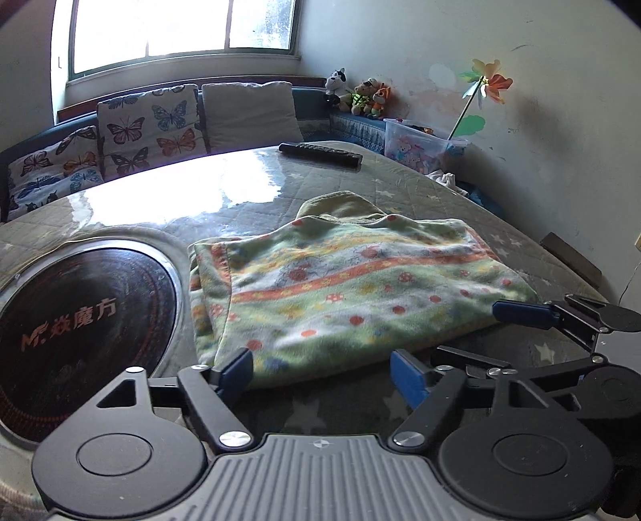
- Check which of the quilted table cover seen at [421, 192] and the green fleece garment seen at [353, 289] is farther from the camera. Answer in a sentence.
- I think the quilted table cover.
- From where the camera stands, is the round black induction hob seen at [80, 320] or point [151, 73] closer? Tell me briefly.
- The round black induction hob seen at [80, 320], I think.
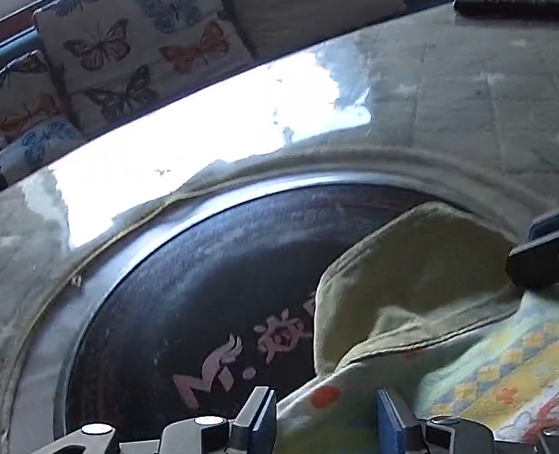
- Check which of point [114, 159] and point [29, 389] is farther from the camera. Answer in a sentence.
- I think point [114, 159].
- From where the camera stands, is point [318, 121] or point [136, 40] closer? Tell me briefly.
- Point [318, 121], I think.
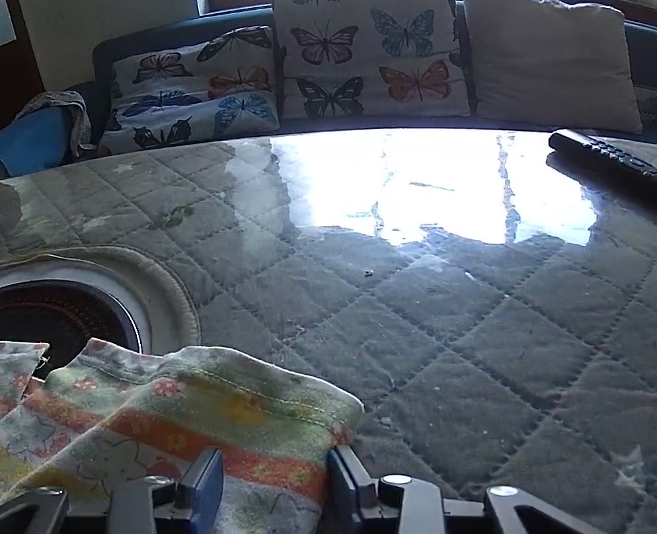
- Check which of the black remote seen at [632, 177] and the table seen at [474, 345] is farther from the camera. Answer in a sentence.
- I think the black remote.
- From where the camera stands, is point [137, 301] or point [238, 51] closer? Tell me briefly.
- Point [137, 301], I think.
